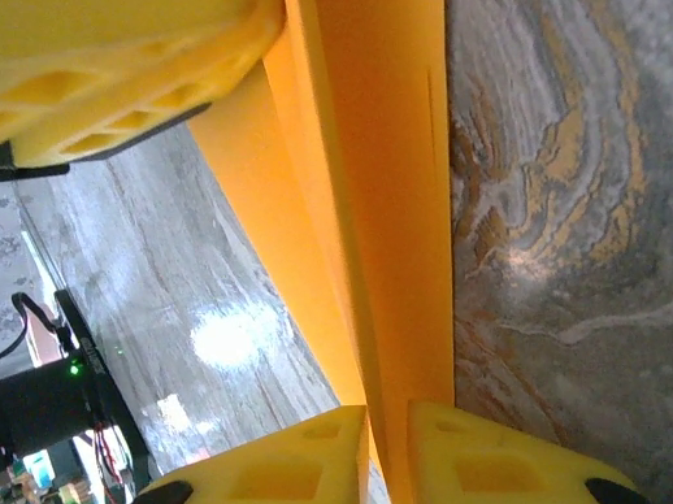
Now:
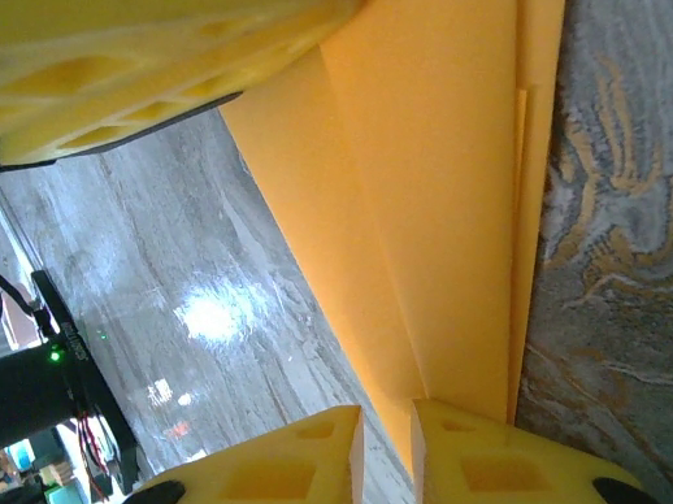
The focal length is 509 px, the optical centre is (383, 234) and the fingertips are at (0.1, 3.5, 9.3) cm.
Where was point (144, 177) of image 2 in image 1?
[152, 194]
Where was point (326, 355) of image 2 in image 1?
[311, 360]
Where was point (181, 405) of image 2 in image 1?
[189, 416]
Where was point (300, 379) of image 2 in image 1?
[291, 385]
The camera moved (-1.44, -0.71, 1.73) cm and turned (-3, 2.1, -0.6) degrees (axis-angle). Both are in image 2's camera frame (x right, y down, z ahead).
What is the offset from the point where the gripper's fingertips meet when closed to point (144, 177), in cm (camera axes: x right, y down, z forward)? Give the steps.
Match in image 1: (152, 194)
Lens distortion: small
With the camera's turn undone = (152, 194) rotated by (3, -2.1, 0.6) degrees = (128, 164)
Parallax in x = 128 − 144 = -16 px
Pixels from centre = 128 − 383 = -255 px
Depth = (focal length × move right − pixels from centre × move ahead) ÷ parallax = (509 × (-1.44) − (-255) × 1.73) ÷ (-16) = (-732.96 − (-441.15)) ÷ (-16) = -291.81 ÷ (-16) = 18.2 cm
Right of the camera = (x − centre x) × depth ÷ focal length = (144 − 383) × 18.2 ÷ 509 = -8.5 cm
Down from the camera = (y − centre y) × depth ÷ focal length = (177 − 234) × 18.2 ÷ 509 = -2.0 cm
From the fingertips = (right, down, depth) − fingertips = (-8.5, -2.0, 18.2) − (0.1, 3.5, 9.3) = (-8.6, -5.5, 8.9) cm
If I closed now, would that point be between the fingertips? no
